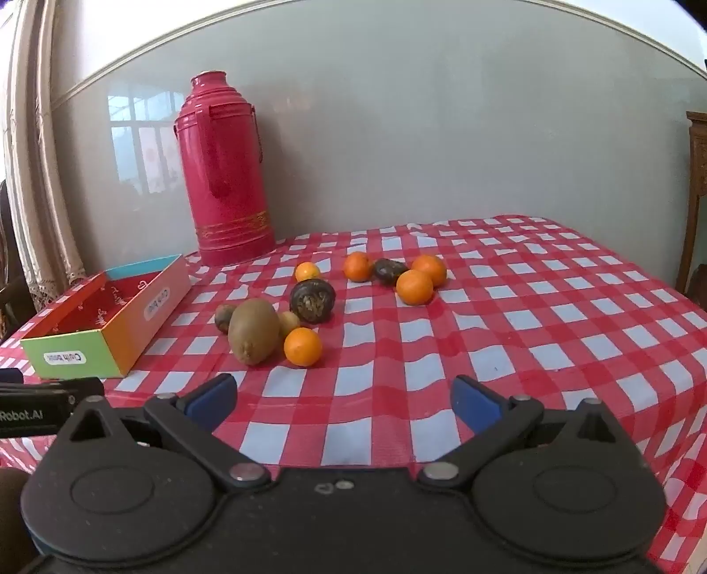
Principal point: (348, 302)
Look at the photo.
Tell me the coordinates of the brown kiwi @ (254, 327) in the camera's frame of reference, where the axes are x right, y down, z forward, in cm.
(-7.5, 2.3, 26.6)

